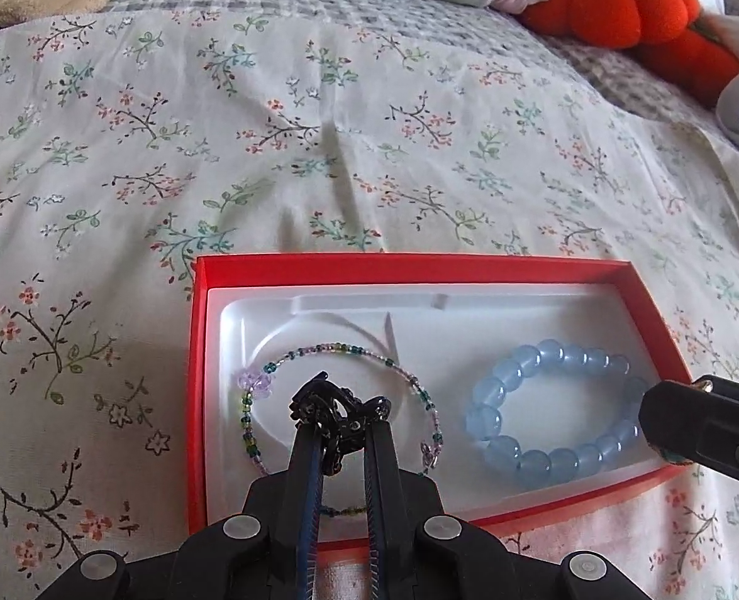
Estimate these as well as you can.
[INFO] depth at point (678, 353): 155 mm
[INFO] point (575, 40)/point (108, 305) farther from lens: point (575, 40)
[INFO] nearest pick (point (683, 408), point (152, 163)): point (683, 408)
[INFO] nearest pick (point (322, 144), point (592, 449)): point (592, 449)
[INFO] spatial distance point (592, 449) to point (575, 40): 746 mm
